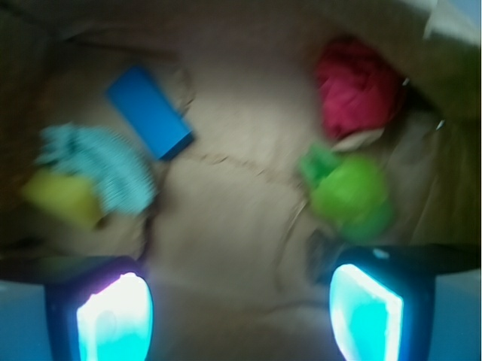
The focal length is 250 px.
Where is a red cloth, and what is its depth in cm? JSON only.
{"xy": [360, 88], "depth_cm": 13.9}
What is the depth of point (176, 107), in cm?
18.4
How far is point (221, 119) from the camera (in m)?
0.19
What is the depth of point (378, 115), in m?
0.14
